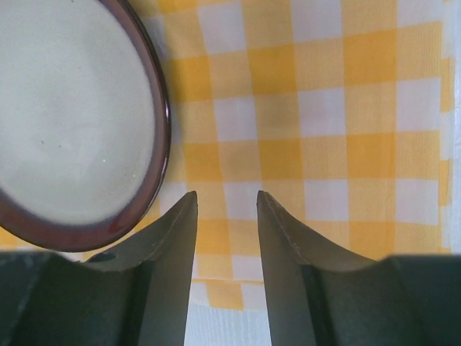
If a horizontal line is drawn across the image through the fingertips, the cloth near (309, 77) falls above it.
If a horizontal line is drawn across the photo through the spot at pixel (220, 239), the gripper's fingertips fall above it.
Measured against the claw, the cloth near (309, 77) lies right.
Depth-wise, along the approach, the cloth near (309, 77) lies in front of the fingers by 6.1 cm.
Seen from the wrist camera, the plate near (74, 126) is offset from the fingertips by 11.0 cm left.
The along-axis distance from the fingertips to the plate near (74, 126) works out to 7.4 cm.
